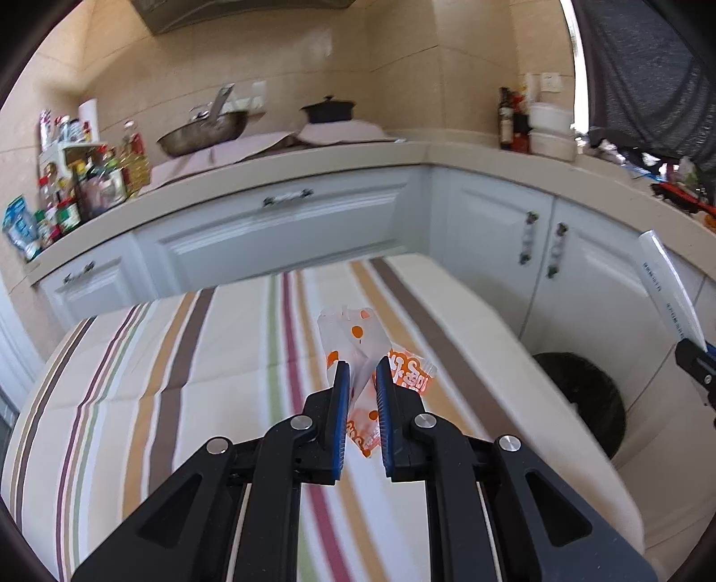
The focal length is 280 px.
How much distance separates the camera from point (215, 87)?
2.364 ft

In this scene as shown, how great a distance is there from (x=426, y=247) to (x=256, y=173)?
0.565 m

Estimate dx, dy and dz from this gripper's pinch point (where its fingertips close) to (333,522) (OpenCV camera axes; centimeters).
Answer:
(-1.8, 11.0, 0.5)

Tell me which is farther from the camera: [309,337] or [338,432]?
[309,337]

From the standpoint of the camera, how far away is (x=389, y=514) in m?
0.139

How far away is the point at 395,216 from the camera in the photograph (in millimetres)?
754

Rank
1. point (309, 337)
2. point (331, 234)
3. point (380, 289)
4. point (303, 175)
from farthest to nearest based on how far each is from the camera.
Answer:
point (331, 234)
point (303, 175)
point (380, 289)
point (309, 337)

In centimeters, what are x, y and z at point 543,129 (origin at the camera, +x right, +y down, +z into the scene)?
(60.1, -56.7, 62.2)

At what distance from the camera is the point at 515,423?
18.4 cm

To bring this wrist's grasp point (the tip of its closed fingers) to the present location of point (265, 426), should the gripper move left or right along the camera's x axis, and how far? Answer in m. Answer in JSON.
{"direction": "left", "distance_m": 0.080}

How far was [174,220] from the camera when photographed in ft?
1.634

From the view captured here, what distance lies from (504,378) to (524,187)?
0.437 meters

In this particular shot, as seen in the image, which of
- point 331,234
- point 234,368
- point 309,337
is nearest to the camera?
point 234,368

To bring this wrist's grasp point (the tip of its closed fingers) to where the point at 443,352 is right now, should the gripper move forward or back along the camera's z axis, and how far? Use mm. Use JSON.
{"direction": "forward", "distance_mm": 132}

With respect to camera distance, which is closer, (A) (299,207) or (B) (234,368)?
(B) (234,368)

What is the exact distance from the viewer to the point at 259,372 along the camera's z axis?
0.832ft

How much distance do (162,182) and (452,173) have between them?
2.475ft

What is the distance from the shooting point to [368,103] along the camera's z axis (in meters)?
1.019

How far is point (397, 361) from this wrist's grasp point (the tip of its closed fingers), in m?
0.019

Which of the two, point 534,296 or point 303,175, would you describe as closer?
point 534,296

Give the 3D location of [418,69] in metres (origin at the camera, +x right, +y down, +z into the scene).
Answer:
(0.198, -0.808, 0.690)

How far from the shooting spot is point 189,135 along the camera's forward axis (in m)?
0.552

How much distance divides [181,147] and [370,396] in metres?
0.850

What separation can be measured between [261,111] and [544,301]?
1170 mm

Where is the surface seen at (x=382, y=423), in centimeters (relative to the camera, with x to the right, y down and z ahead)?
(0.7, 3.9, 8.2)

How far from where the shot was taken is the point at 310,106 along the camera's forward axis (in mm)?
725

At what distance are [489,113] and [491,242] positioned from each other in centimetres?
57.7
